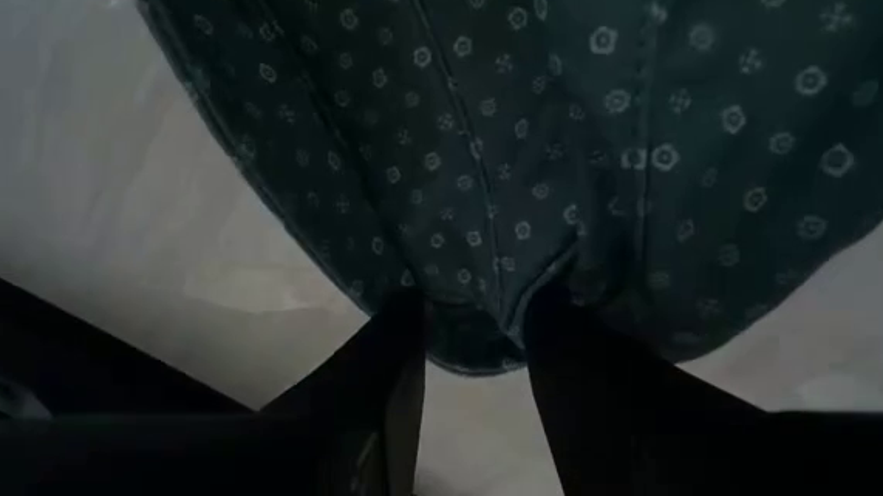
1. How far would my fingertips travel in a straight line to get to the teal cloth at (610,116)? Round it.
~0.05 m
